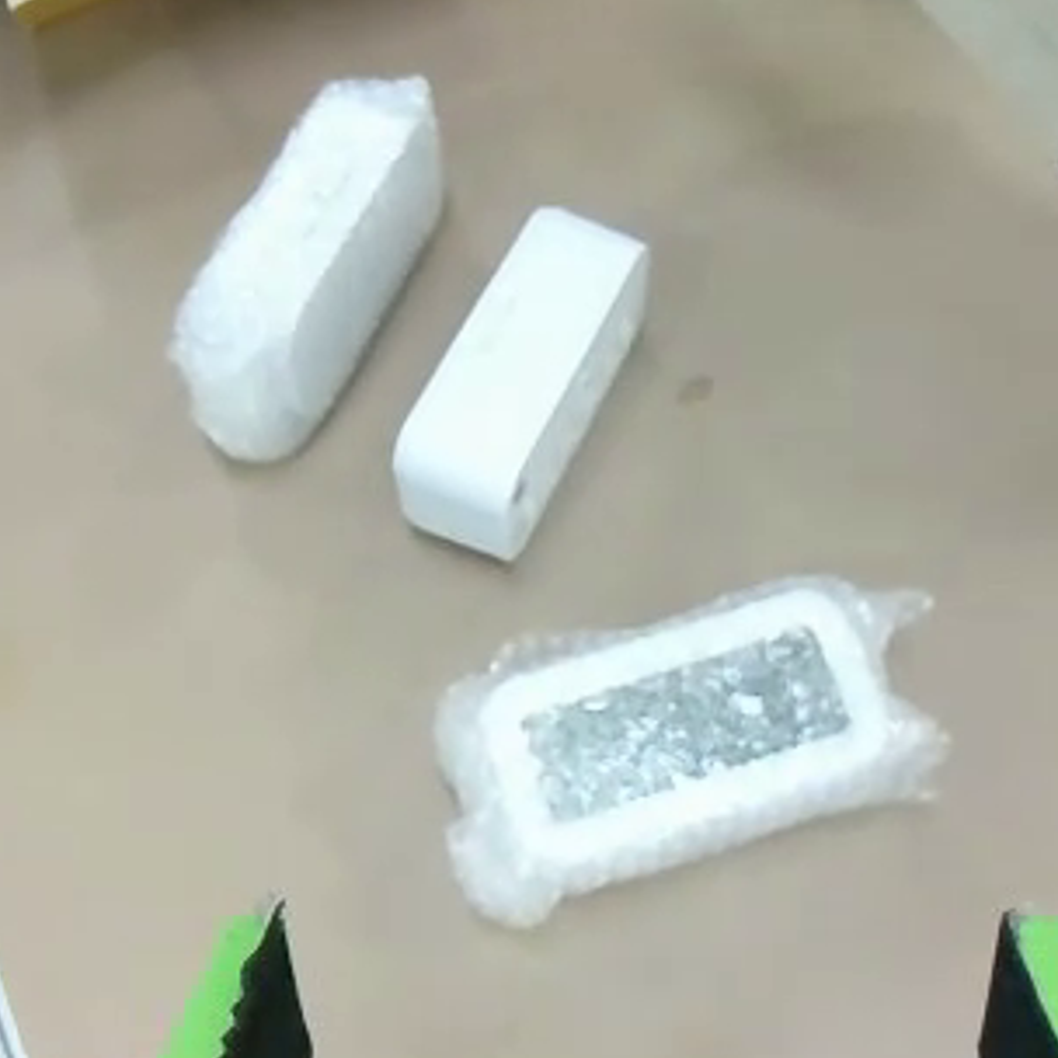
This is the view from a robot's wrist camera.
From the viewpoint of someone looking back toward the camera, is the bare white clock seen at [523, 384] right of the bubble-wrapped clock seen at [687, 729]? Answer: Yes.
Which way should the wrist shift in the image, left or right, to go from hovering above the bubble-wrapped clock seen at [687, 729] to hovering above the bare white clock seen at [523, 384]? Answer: Left.
